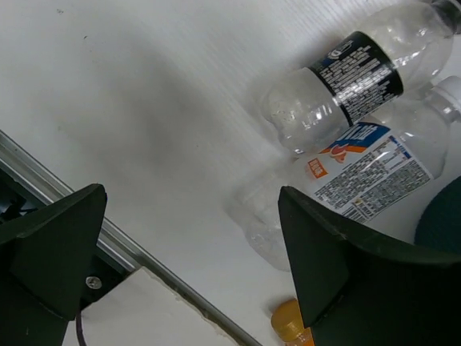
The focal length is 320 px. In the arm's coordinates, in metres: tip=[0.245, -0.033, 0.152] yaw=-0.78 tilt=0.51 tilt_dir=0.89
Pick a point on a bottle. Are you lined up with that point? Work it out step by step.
Bottle: pixel (400, 49)
Going straight down, the gripper lands at: (205, 115)
Error right in the picture ≈ 0.128 m
Error up in the picture ≈ 0.061 m
Picture right, in the arm's axes = (cos(yaw), sin(yaw)) = (cos(-0.78), sin(-0.78)) = (0.711, -0.703)
Picture up, in the arm's axes = (-sin(yaw), cos(yaw)) = (0.703, 0.711)
Move = error right × picture right + error up × picture up = 0.128 × (0.711, -0.703) + 0.061 × (0.703, 0.711) = (0.134, -0.047) m
Goal = tip + move = (0.245, -0.033) + (0.134, -0.047) = (0.379, -0.080) m
Length of the move = √(0.134² + (-0.047)²) = 0.142 m
Lined up (within 0.02 m)? 0.142 ≥ 0.02, so no
